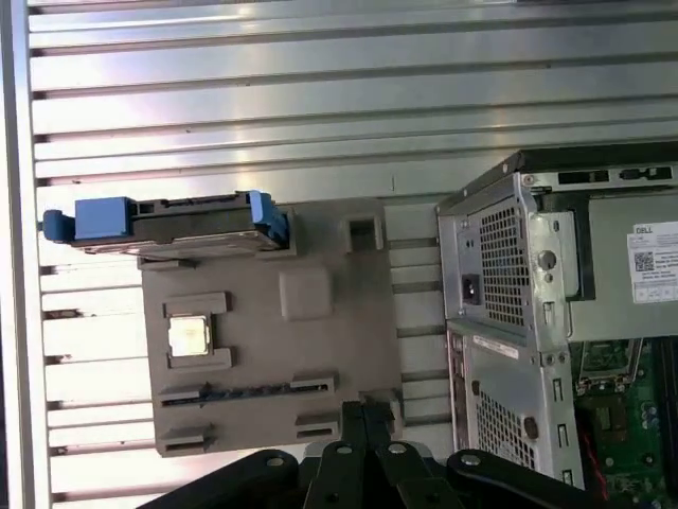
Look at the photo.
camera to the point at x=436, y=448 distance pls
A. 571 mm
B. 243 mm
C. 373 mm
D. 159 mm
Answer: C
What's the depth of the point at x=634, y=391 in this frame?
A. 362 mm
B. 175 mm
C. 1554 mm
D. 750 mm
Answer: A
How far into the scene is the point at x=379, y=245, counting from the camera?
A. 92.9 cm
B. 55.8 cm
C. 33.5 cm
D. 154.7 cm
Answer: C
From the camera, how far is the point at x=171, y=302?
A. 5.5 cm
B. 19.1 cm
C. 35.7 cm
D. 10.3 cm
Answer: C
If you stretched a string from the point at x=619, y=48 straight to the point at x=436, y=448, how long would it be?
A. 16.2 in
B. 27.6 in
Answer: A
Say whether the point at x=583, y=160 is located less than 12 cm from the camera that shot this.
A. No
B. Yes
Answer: A
